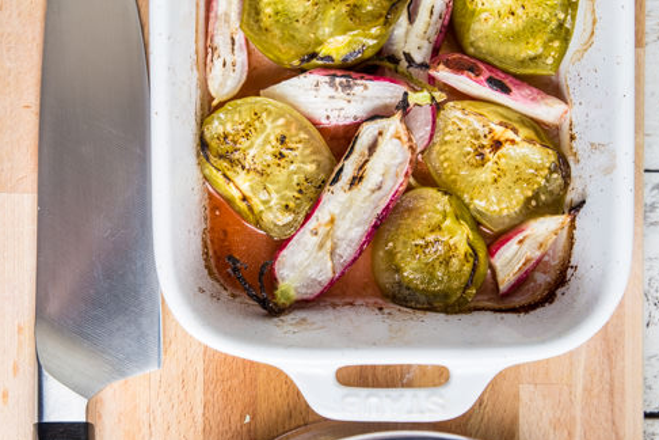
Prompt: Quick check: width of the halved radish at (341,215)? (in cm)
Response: 2.6

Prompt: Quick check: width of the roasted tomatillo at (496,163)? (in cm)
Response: 4.3

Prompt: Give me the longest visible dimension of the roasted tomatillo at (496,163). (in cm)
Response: 6.1

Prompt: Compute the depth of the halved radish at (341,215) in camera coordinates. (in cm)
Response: 44.5

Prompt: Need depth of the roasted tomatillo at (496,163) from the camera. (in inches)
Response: 17.7

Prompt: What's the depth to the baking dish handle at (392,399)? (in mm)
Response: 432

